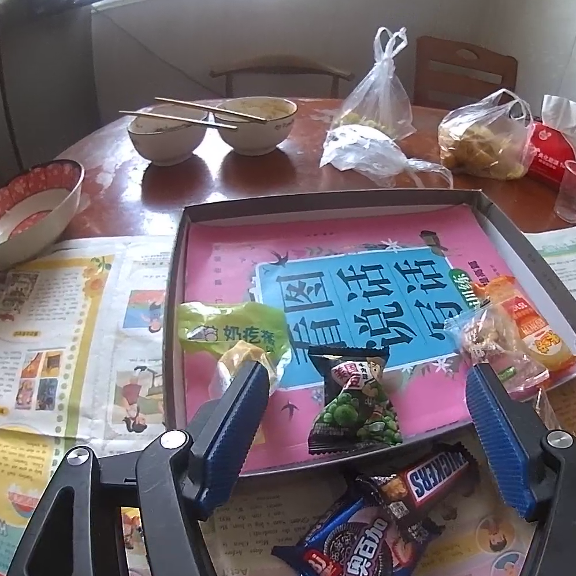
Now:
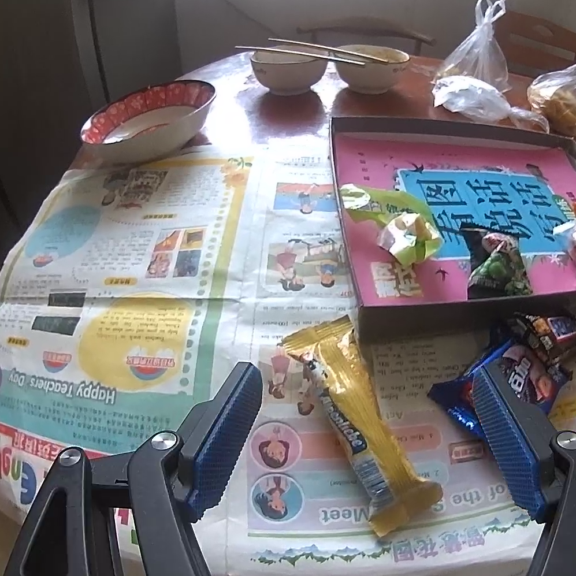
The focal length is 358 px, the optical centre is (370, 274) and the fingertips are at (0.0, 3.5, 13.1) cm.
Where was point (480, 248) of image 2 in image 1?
[331, 379]
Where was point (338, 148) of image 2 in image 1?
[190, 245]
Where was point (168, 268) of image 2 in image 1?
[32, 399]
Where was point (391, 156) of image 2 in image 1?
[253, 246]
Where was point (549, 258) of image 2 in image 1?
[434, 366]
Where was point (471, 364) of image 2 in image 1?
[319, 522]
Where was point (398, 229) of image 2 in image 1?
[226, 369]
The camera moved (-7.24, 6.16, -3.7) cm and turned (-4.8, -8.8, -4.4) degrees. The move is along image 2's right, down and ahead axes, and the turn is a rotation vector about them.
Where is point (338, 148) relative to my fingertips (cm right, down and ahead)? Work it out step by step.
In image 1: (190, 245)
Lens distortion: too large to triangulate
Depth by eye: about 32.5 cm
Right of the camera: about -3.1 cm
Down from the camera: about -12.1 cm
Offset = (right, down, depth) - fingertips = (-3.1, -12.1, 32.5) - (0.0, 3.5, 13.1) = (-3.1, -15.6, 19.4) cm
Between the fingers? no
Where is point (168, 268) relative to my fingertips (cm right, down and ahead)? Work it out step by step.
In image 1: (32, 399)
Lens distortion: too large to triangulate
Depth by eye: about 23.5 cm
Right of the camera: about -15.0 cm
Down from the camera: about -0.4 cm
Offset = (right, down, depth) - fingertips = (-15.0, -0.4, 23.5) - (0.0, 3.5, 13.1) = (-15.0, -3.9, 10.4) cm
Between the fingers? no
